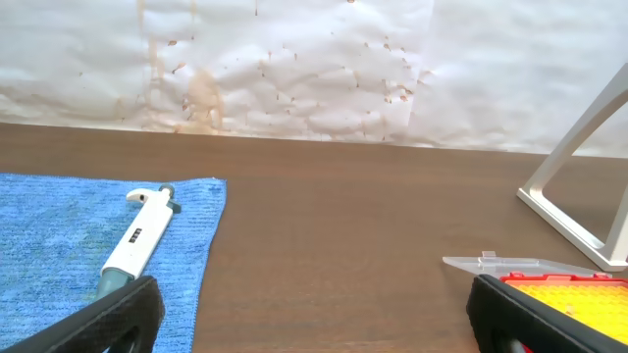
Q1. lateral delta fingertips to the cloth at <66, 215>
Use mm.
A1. 293 left

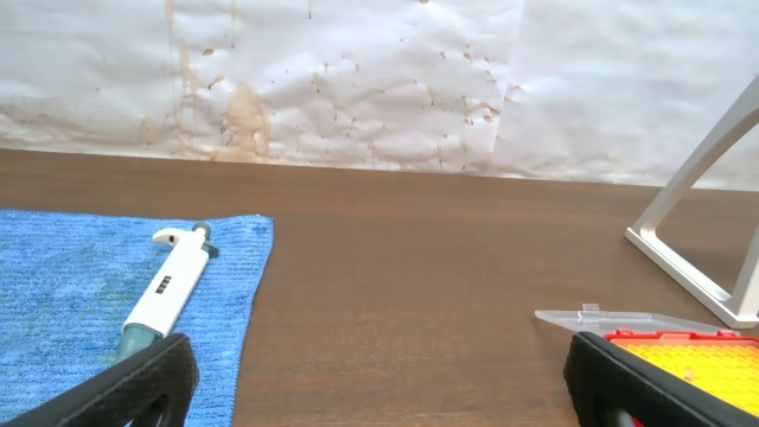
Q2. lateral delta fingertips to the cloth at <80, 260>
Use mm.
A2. 293 left

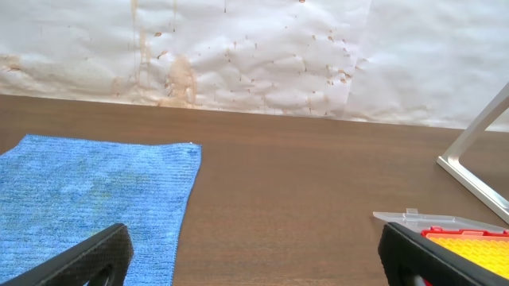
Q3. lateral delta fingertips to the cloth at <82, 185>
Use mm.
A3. 241 left

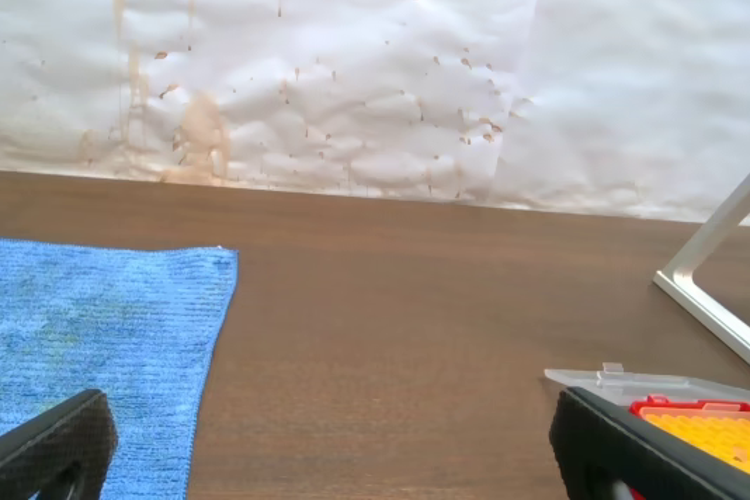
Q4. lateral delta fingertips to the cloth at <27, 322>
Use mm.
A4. 241 left

